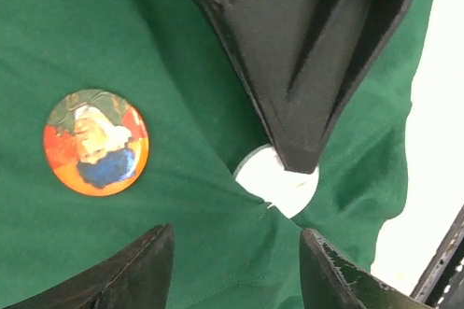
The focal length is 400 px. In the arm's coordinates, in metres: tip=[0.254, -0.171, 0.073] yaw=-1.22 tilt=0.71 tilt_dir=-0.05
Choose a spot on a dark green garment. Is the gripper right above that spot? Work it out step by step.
Dark green garment: at (2, 25)
Where the gripper would land: (205, 197)
Error right in the picture: about -0.082 m
Error up in the picture: about 0.078 m
Picture right, in the arm's axes = (cos(yaw), sin(yaw)) = (cos(-1.22), sin(-1.22)) = (0.344, -0.939)
Picture up, in the arm's axes = (-sin(yaw), cos(yaw)) = (0.939, 0.344)
Move = error right * picture right + error up * picture up = -0.082 * (0.344, -0.939) + 0.078 * (0.939, 0.344) = (0.045, 0.104) m
New position = tip + move = (0.254, -0.171) + (0.045, 0.104) = (0.299, -0.067) m
Distance to move = sqrt(0.045^2 + 0.104^2) = 0.113 m
Lined up (within 0.02 m)? 0.113 >= 0.02, so no
